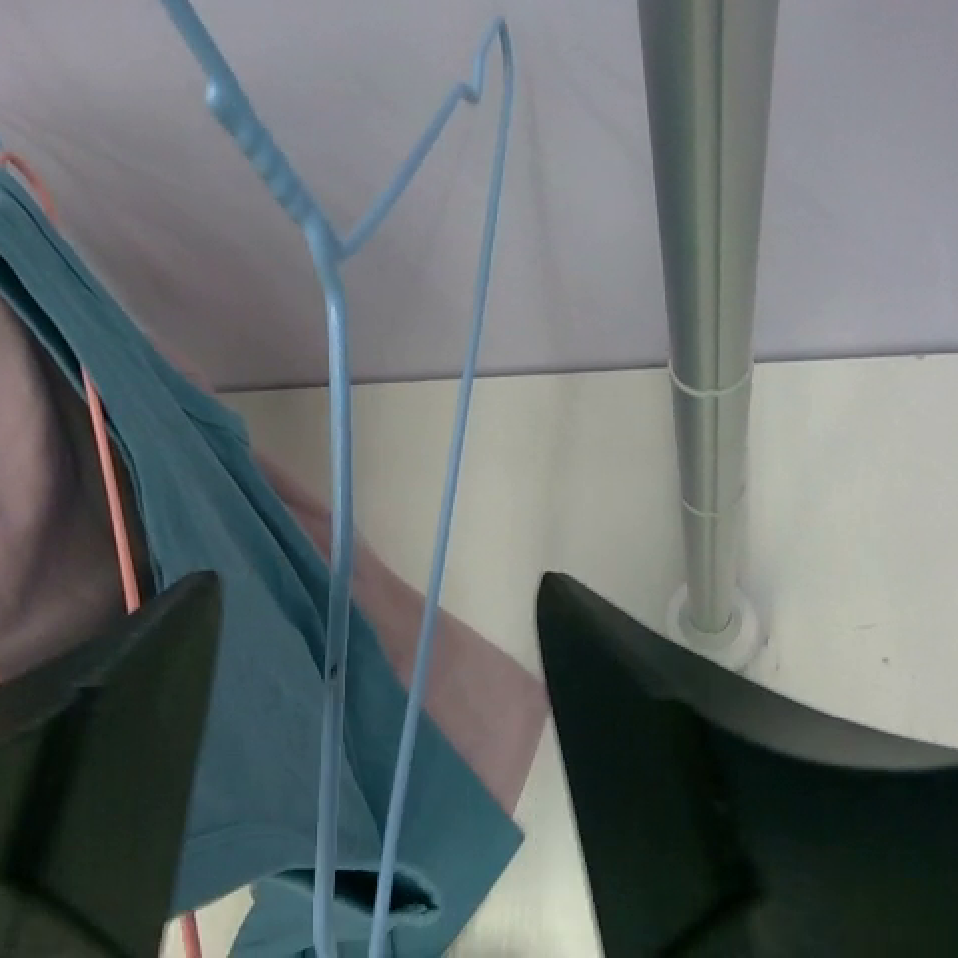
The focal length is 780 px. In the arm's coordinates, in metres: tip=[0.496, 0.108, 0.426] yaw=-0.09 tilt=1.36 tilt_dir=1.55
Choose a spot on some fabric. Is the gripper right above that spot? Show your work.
Fabric: at (10, 483)
Where the gripper would land: (584, 796)
Error right in the image: about -0.185 m
Error up in the image: about 0.095 m
Image right, in the arm's axes = (cos(yaw), sin(yaw)) = (cos(-0.09), sin(-0.09)) = (0.996, -0.090)
Image up, in the arm's axes = (-sin(yaw), cos(yaw)) = (0.090, 0.996)
Move = error right * image right + error up * image up = -0.185 * (0.996, -0.090) + 0.095 * (0.090, 0.996) = (-0.176, 0.111) m
Goal = tip + move = (0.496, 0.108) + (-0.176, 0.111) = (0.320, 0.219) m
Distance to move = sqrt((-0.176)^2 + 0.111^2) = 0.208 m
Lined up (within 0.02 m)? 0.208 >= 0.02, so no
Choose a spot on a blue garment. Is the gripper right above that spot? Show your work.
Blue garment: at (210, 509)
Where the gripper would land: (584, 796)
Error right in the image: about -0.146 m
Error up in the image: about 0.116 m
Image right, in the arm's axes = (cos(yaw), sin(yaw)) = (cos(-0.09), sin(-0.09)) = (0.996, -0.090)
Image up, in the arm's axes = (-sin(yaw), cos(yaw)) = (0.090, 0.996)
Move = error right * image right + error up * image up = -0.146 * (0.996, -0.090) + 0.116 * (0.090, 0.996) = (-0.135, 0.129) m
Goal = tip + move = (0.496, 0.108) + (-0.135, 0.129) = (0.361, 0.237) m
Distance to move = sqrt((-0.135)^2 + 0.129^2) = 0.187 m
Lined up (within 0.02 m)? 0.187 >= 0.02, so no
